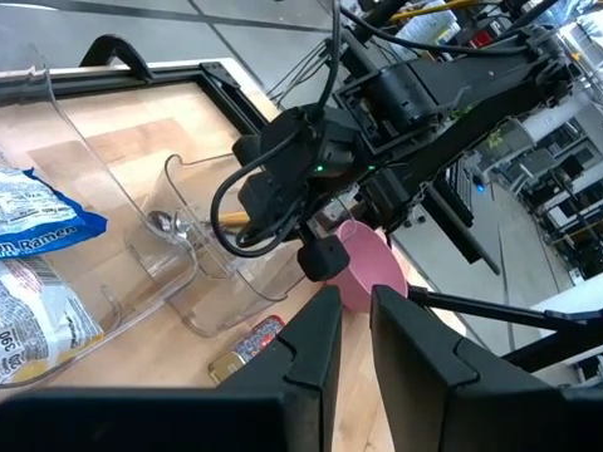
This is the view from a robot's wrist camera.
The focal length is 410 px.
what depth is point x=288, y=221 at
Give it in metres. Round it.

0.38m.

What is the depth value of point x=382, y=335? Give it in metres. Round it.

0.09m.

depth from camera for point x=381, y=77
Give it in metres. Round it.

0.37m.

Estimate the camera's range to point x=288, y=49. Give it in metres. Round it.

3.70m.

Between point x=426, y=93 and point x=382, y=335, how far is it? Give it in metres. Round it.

0.32m.

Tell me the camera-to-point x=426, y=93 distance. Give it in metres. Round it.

0.36m.

